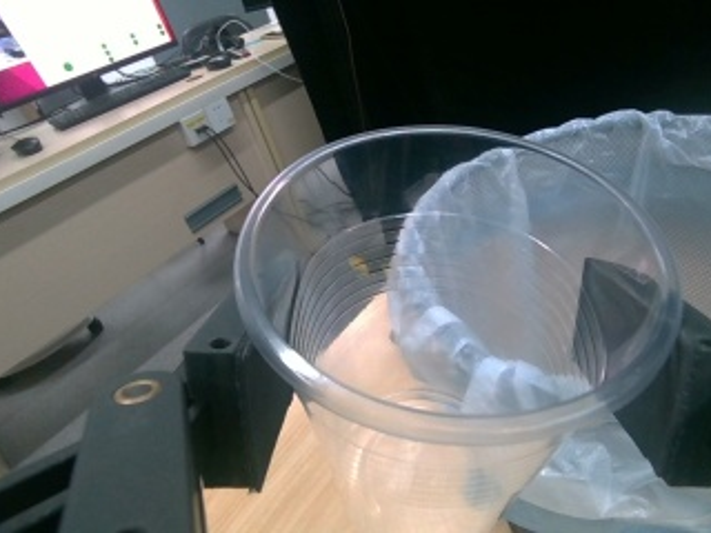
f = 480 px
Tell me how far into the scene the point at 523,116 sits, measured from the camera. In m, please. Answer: around 1.35 m
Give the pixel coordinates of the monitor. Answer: 54,38
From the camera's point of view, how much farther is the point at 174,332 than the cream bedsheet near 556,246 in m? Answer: not in this picture
